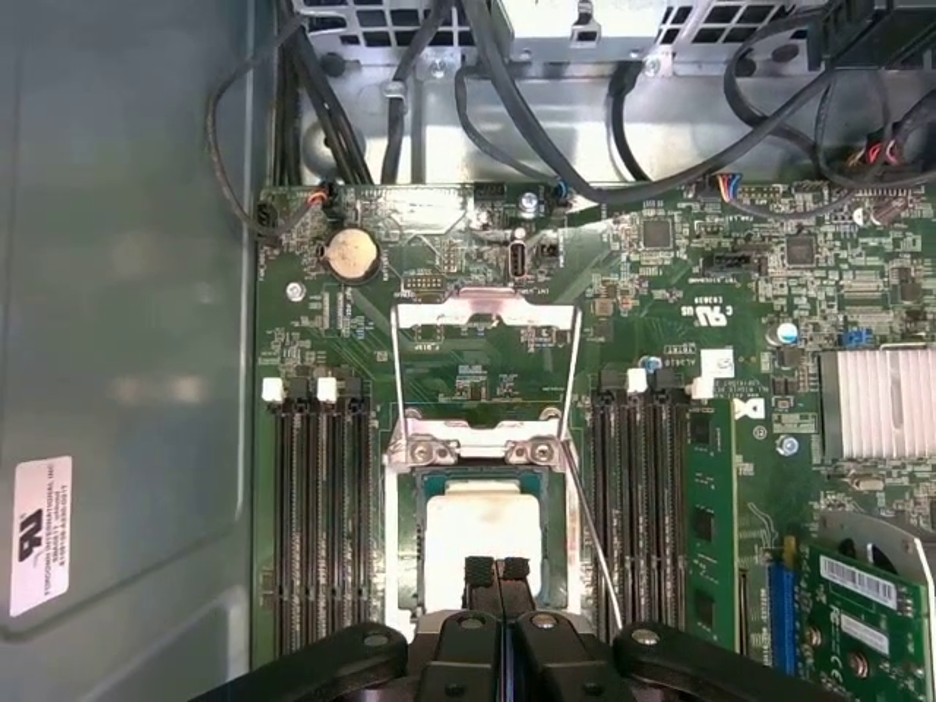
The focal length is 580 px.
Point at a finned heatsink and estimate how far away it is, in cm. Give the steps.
Position in the image: (879, 394)
Edges: (878, 350), (878, 458)
Apparent size = 458 − 350 = 108 px
True size ≈ 4.1 cm
Depth = focal length × true size / apparent size = 580 × 4.1 / 108 = 22.0 cm
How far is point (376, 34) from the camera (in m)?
0.238
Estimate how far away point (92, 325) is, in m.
0.134
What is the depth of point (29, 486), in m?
0.116
